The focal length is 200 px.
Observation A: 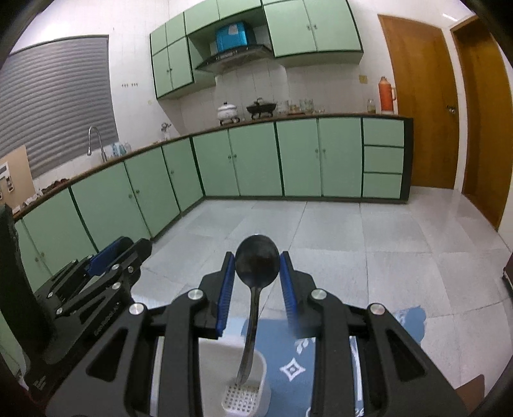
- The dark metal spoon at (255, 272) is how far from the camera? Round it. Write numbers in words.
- eleven centimetres
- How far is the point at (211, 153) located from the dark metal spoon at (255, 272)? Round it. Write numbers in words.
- one hundred ninety-six centimetres
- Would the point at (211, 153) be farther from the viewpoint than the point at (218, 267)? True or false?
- true
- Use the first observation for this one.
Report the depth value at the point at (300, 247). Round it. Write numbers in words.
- one hundred twenty-one centimetres
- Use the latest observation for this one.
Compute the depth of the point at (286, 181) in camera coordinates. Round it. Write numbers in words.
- one hundred seventy-seven centimetres
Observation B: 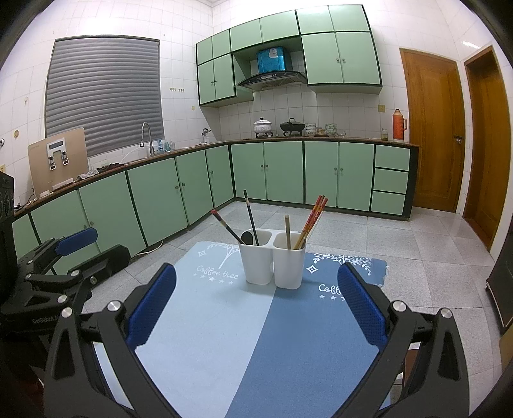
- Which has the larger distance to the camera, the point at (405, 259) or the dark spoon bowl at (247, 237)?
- the point at (405, 259)
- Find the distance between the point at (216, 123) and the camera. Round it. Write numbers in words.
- two hundred seventy-nine centimetres
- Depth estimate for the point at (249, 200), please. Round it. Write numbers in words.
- two hundred fifty centimetres
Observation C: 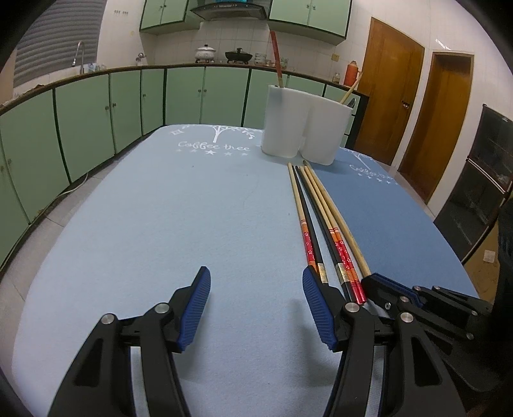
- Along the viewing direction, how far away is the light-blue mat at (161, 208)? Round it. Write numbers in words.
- nineteen centimetres
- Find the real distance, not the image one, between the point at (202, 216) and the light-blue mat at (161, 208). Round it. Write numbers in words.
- five centimetres
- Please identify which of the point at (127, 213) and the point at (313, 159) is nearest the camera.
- the point at (127, 213)
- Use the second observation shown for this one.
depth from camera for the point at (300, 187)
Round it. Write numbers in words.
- two hundred nine centimetres
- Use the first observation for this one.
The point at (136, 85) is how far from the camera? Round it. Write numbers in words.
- one hundred sixty-two centimetres
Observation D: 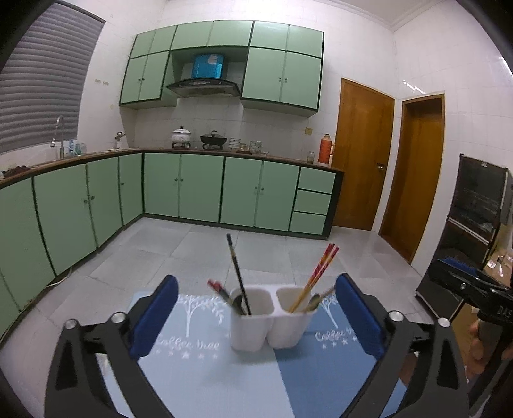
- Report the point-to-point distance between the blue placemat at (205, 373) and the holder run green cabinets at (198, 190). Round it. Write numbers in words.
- one hundred eighty-two centimetres
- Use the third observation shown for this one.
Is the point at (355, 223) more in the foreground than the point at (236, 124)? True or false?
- true
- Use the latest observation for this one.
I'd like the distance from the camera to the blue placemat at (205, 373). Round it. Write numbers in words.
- twenty-six centimetres
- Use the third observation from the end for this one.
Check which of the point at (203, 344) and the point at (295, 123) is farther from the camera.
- the point at (295, 123)
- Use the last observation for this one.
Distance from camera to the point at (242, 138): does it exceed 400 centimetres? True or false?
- false
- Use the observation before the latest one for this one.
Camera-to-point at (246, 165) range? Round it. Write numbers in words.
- twenty-nine centimetres
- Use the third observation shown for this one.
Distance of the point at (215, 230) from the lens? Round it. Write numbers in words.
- eighteen centimetres
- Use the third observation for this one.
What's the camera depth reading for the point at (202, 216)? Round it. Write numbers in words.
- nineteen centimetres
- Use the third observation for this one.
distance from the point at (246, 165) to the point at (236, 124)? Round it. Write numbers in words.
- one hundred eighty-two centimetres
